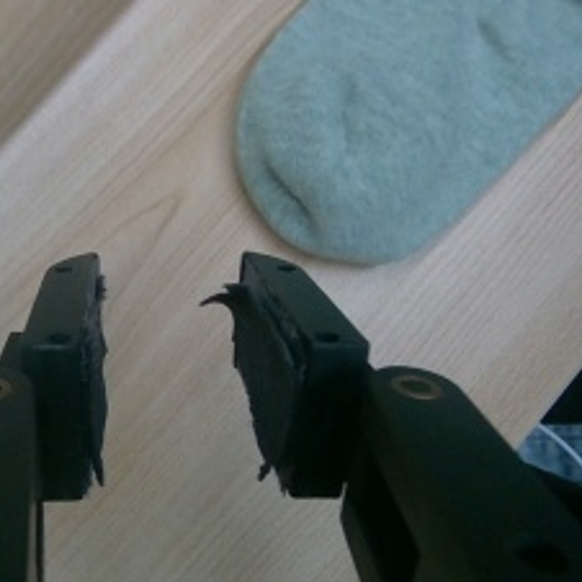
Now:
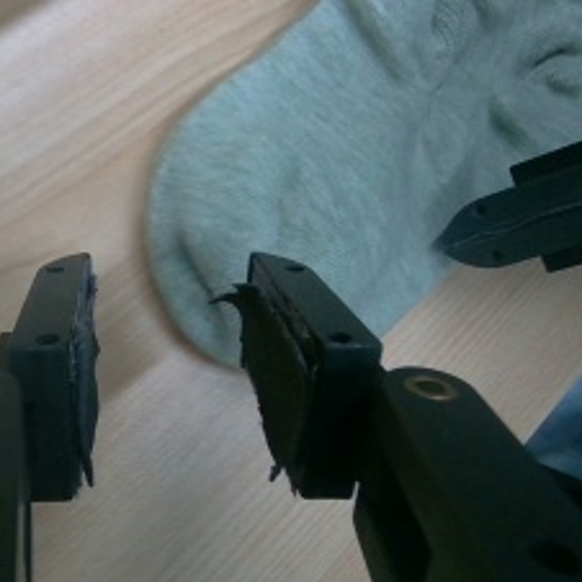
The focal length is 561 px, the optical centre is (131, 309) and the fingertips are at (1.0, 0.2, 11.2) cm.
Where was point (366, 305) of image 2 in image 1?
[441, 185]
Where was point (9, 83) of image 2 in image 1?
[112, 76]
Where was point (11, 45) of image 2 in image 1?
[108, 47]
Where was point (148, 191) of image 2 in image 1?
[234, 133]
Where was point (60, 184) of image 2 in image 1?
[164, 143]
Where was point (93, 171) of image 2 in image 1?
[189, 127]
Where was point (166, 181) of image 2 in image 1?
[246, 122]
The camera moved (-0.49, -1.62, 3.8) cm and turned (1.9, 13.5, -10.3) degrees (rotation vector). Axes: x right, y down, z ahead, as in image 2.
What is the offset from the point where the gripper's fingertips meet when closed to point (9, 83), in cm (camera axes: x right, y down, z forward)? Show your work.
In image 1: (112, 76)
Lens distortion: small
Corrected for the turn = (112, 76) rotated by (-1.9, -13.5, 10.3) degrees = (20, 80)
Shift in x = 20 - 9 = 11 px
Pixels from centre = 20 - 131 = -111 px
Depth = (focal length * move right - pixels from centre * move ahead) / shift = (561 * (-0.49) - (-111) * 3.8) / 11 = (-274.89 - (-421.8)) / 11 = 146.91 / 11 = 13.4 cm
Right of the camera = (x - centre x) * depth / focal length = (9 - 131) * 13.4 / 561 = -2.9 cm
Down from the camera = (y - centre y) * depth / focal length = (83 - 309) * 13.4 / 561 = -5.4 cm
Offset = (right, down, depth) - fingertips = (-2.9, -5.4, 13.4) - (1.0, 0.2, 11.2) = (-3.9, -5.6, 2.2) cm
Would the fingertips close on that exact spot? no
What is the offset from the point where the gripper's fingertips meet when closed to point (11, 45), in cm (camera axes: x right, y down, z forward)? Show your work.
In image 1: (108, 47)
Lens distortion: small, but the parallax is too slight for a reliable depth
Depth ~ 12.9 cm
Right of the camera = (x - centre x) * depth / focal length = (11 - 131) * 12.9 / 561 = -2.8 cm
Down from the camera = (y - centre y) * depth / focal length = (45 - 309) * 12.9 / 561 = -6.1 cm
Offset = (right, down, depth) - fingertips = (-2.8, -6.1, 12.9) - (1.0, 0.2, 11.2) = (-3.8, -6.3, 1.7) cm
Would the fingertips close on that exact spot? no
